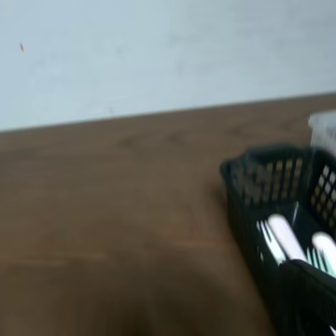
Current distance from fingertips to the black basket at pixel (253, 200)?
33.2 cm.
